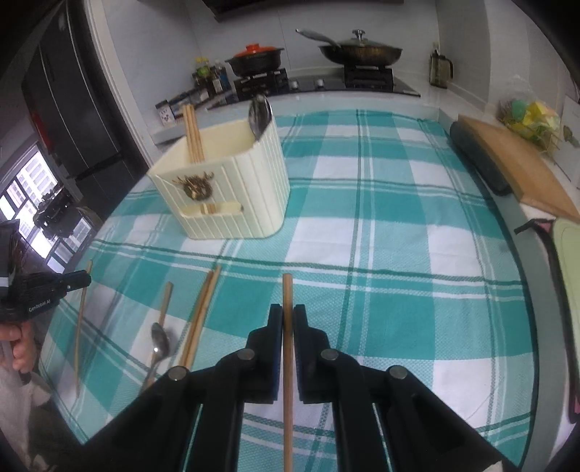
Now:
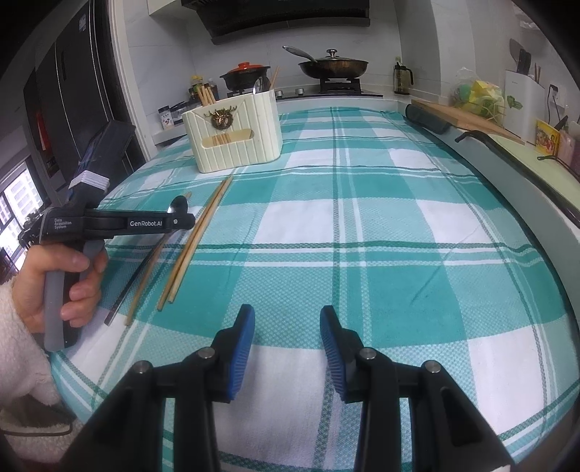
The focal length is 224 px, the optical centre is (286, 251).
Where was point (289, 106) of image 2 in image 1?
[306, 104]
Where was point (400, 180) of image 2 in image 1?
[429, 311]
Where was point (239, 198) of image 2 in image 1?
[226, 321]
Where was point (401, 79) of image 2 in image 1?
[439, 69]
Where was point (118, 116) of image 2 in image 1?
[111, 115]
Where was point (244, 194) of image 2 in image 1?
[231, 311]
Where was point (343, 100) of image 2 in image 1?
[372, 101]
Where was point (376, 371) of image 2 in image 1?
on the gripper
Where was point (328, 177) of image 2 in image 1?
[338, 298]
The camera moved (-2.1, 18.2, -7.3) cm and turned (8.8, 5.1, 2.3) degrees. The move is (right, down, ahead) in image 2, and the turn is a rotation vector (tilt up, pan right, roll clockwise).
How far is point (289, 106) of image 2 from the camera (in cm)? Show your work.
Match in image 1: (306, 104)
Lens distortion: too large to triangulate
Depth by eye: about 66.8 cm
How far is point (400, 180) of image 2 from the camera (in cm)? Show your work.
Match in image 1: (429, 311)
Lens distortion: too large to triangulate
Depth by eye: about 26.4 cm
